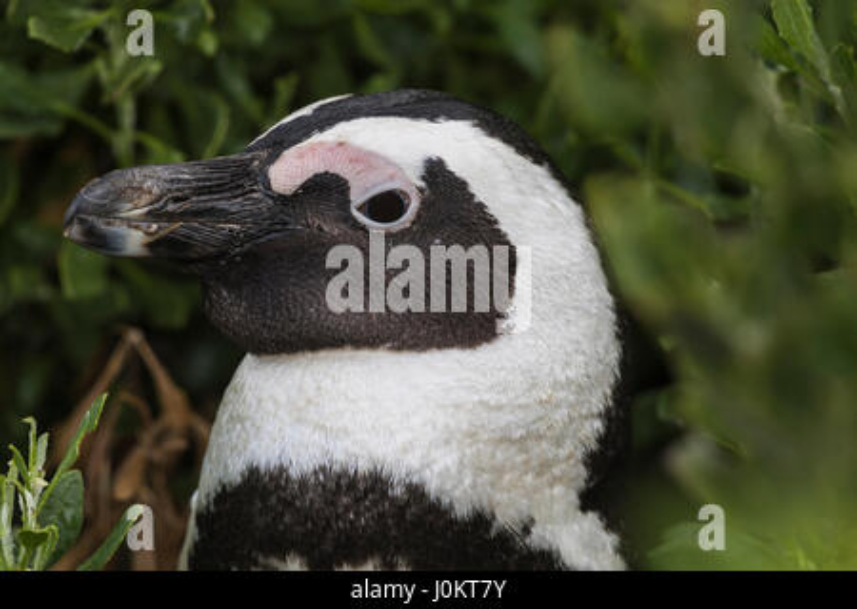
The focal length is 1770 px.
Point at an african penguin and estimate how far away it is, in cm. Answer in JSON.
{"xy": [385, 375], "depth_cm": 48.3}
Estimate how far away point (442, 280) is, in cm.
48.2
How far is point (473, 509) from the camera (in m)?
0.476
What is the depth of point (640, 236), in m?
0.296
